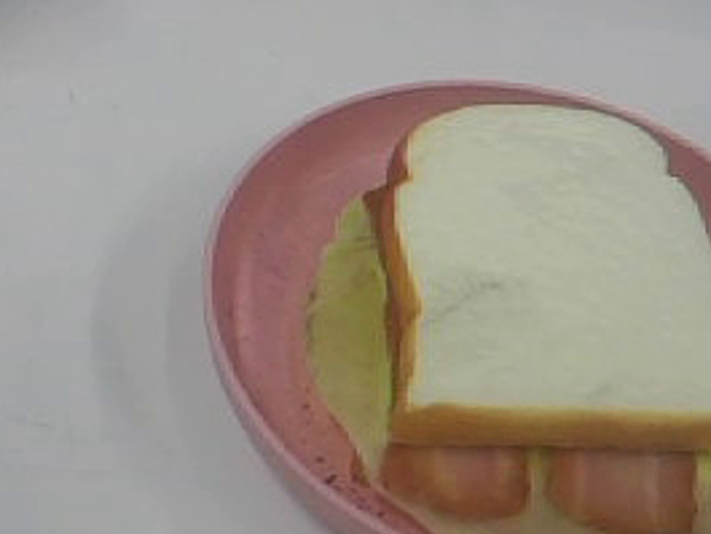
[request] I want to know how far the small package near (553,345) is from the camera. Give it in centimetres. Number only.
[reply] small package not found
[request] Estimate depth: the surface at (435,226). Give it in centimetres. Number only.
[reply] 42.4
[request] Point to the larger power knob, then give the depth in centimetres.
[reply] no larger power knob in view
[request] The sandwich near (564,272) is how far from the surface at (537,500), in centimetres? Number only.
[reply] 7.0
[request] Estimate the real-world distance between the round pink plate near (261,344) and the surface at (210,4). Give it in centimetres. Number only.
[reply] 19.5
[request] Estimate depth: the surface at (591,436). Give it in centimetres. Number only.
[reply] 39.0
